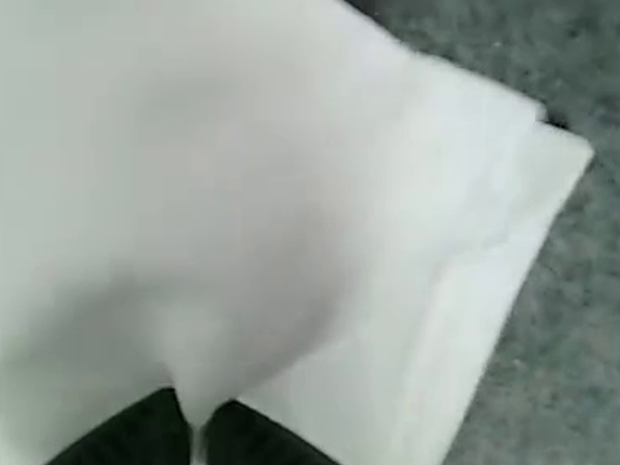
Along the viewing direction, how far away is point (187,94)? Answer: 14.2 cm.
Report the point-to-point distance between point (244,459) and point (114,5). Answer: 8.5 cm.
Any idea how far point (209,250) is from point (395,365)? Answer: 4.6 cm.
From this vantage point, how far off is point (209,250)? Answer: 15.0 cm.
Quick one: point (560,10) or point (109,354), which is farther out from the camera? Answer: Point (109,354).
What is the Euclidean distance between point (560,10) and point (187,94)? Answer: 6.5 cm.
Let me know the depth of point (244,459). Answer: 13.1 cm.
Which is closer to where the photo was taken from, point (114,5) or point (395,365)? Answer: Point (114,5).
